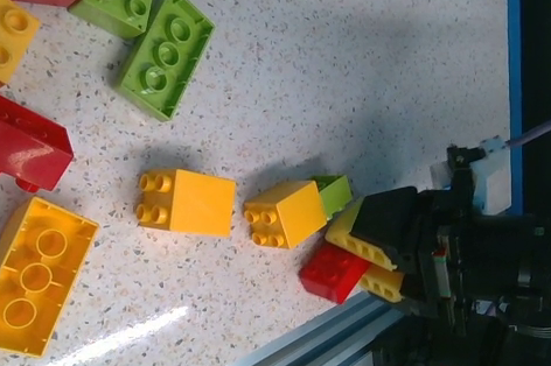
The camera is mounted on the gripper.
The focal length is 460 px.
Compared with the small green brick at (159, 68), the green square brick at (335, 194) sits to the right in the photo.
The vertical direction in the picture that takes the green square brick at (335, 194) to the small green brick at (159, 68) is up.
